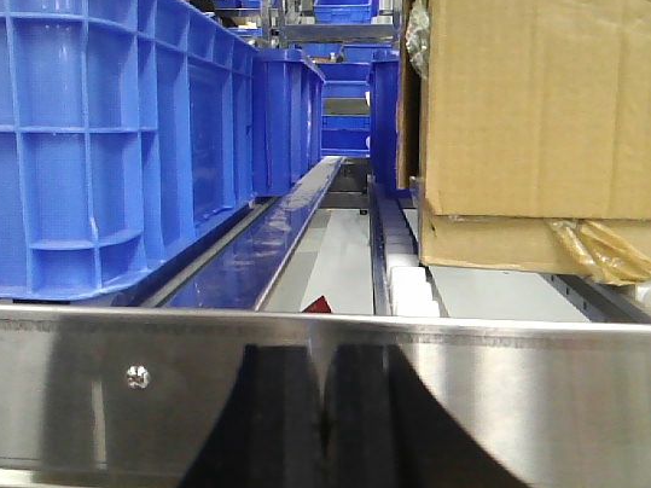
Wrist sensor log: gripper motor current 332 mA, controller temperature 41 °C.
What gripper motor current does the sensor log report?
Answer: The reported gripper motor current is 332 mA.
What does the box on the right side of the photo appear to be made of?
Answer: Corrugated cardboard
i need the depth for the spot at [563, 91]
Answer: 34.5 centimetres
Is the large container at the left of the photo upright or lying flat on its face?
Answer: The container is standing upright.
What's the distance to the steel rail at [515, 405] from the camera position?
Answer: 21.2 centimetres
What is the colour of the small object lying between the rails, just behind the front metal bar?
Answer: The small object is red.
